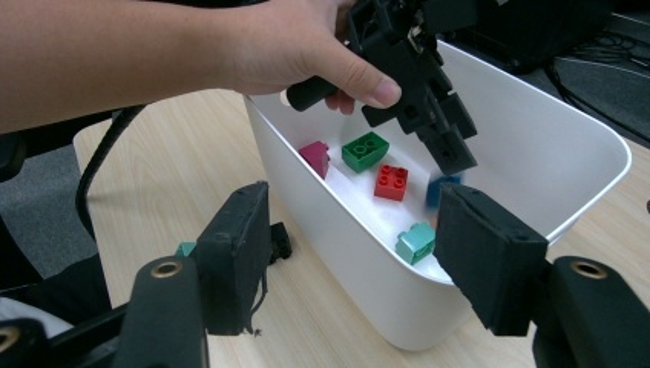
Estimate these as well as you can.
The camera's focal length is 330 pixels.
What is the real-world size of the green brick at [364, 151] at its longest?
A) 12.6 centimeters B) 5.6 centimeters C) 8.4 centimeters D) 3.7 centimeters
B) 5.6 centimeters
